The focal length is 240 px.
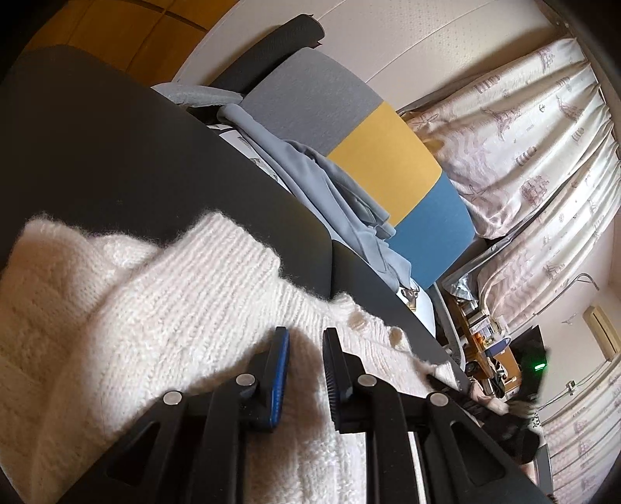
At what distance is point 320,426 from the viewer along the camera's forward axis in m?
0.092

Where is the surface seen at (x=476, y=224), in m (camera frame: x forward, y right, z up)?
(0.987, 0.887, 0.237)

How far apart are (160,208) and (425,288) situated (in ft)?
3.694

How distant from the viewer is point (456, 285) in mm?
1228

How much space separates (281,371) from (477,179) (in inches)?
49.46

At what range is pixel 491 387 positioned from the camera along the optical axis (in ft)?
3.964

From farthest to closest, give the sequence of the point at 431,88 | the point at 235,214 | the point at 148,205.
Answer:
the point at 431,88, the point at 235,214, the point at 148,205

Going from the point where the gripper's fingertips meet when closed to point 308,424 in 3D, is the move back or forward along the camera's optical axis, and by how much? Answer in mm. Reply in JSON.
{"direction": "back", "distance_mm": 40}

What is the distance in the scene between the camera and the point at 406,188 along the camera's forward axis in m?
0.826

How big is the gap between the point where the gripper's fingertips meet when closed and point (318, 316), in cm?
2.9

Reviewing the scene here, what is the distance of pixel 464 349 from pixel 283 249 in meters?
1.303

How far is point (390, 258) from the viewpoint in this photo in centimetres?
76.8

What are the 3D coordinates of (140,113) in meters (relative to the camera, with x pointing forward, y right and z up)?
(0.194, -0.204, 0.194)

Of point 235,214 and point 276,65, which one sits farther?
point 276,65

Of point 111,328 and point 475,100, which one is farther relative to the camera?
point 475,100

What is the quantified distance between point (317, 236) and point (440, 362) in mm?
374

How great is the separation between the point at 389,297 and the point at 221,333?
0.343 m

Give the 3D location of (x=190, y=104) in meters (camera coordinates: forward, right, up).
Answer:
(0.427, -0.277, 0.403)

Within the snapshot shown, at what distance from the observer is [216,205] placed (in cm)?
20.6

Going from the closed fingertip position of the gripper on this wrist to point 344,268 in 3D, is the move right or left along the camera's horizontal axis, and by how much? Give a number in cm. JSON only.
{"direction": "right", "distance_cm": 5.5}

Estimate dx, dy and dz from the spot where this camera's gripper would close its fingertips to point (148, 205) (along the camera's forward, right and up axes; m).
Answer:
(0.016, -0.117, 0.083)

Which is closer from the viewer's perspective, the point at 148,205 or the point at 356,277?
the point at 148,205

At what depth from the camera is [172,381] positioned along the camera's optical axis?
0.239ft

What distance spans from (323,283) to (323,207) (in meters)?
0.412

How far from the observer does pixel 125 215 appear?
12.6cm

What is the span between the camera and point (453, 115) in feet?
2.480

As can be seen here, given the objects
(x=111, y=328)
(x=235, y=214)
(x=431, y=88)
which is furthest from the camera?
(x=431, y=88)
